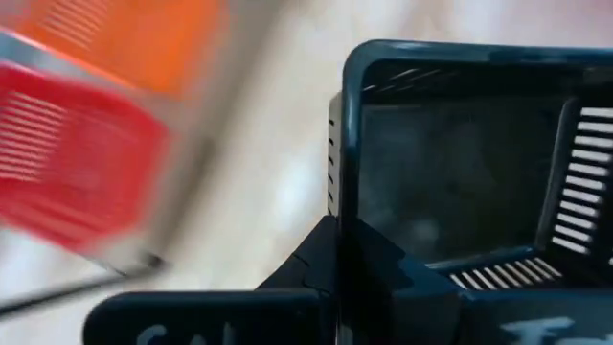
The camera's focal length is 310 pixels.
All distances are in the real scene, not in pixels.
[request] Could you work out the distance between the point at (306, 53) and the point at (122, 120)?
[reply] 183 mm
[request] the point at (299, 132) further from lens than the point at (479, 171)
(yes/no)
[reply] Yes
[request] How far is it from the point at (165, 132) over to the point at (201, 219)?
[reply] 88 mm
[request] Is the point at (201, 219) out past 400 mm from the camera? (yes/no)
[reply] No
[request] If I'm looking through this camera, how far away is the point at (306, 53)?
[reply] 299 mm
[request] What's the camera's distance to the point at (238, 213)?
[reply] 294 mm
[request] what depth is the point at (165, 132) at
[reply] 277 mm
